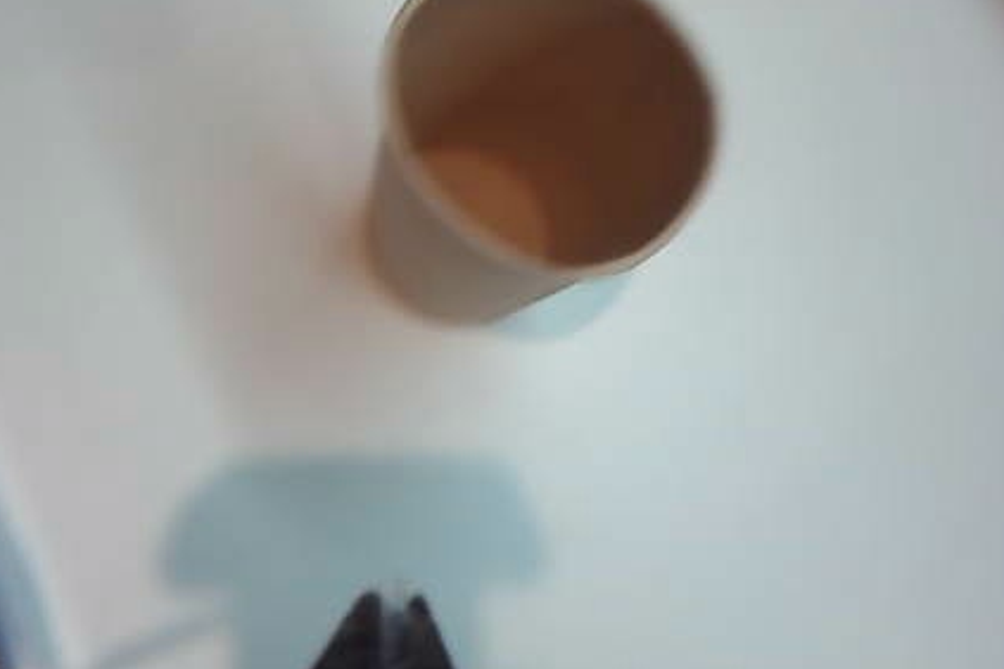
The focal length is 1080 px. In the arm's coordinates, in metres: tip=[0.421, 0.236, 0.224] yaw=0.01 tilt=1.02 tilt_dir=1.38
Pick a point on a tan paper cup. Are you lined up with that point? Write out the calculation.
Tan paper cup: at (539, 136)
Where the gripper would land, going straight down: (216, 648)
Gap right in the picture ≈ 0.067 m
Gap up in the picture ≈ 0.130 m
Picture right, in the arm's axes = (cos(yaw), sin(yaw)) = (cos(0.01), sin(0.01)) = (1.000, 0.010)
Picture up, in the arm's axes = (-sin(yaw), cos(yaw)) = (-0.010, 1.000)
Move = gap right × picture right + gap up × picture up = 0.067 × (1.000, 0.010) + 0.130 × (-0.010, 1.000) = (0.066, 0.131) m
New position = tip + move = (0.421, 0.236) + (0.066, 0.131) = (0.487, 0.367) m
Distance to move = √(0.066² + 0.131²) = 0.147 m
Lined up (within 0.02 m)? 0.147 ≥ 0.02, so no
